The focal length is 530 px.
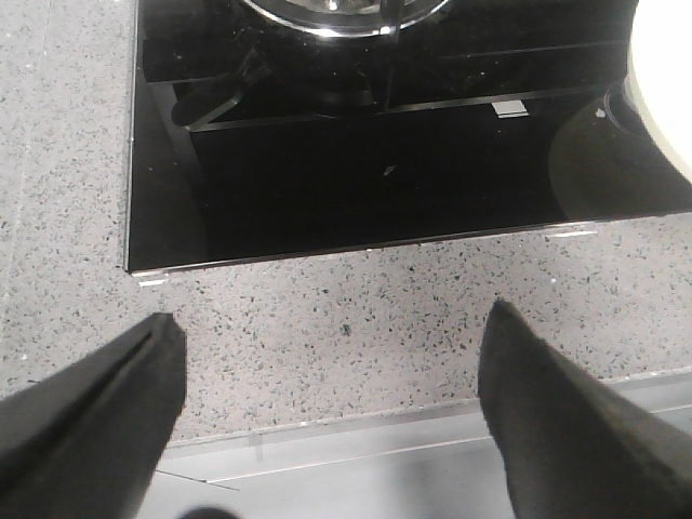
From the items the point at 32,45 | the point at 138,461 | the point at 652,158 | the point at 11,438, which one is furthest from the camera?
the point at 32,45

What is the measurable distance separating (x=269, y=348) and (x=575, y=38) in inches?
11.36

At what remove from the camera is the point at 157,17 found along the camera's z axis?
0.362m

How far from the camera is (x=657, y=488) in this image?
6.2 centimetres

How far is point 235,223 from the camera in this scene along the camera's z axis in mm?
291

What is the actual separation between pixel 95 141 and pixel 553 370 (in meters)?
0.302

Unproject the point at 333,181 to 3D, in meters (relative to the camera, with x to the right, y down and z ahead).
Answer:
(-0.008, -0.031, 0.305)

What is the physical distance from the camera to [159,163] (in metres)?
0.307

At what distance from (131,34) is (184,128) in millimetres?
92

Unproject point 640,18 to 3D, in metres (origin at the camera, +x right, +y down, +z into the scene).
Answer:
(0.153, -0.112, 0.278)

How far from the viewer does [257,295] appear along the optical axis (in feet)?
0.903

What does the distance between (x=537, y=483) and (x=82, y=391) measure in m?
0.073

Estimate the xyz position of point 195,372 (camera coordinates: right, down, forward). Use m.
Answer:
(-0.073, 0.066, 0.257)

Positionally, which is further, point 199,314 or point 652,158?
point 652,158

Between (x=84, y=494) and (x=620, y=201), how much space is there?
0.998ft

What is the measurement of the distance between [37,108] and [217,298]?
0.173 m

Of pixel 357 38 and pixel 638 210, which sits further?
pixel 357 38

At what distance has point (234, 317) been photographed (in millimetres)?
270

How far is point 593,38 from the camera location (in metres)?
0.363

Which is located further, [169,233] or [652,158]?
[652,158]

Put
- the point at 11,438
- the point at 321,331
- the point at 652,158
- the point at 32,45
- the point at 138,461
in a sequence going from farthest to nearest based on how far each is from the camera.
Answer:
the point at 32,45 > the point at 652,158 > the point at 321,331 > the point at 138,461 > the point at 11,438

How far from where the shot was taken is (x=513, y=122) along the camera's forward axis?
0.328 metres

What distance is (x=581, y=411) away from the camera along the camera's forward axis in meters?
0.079
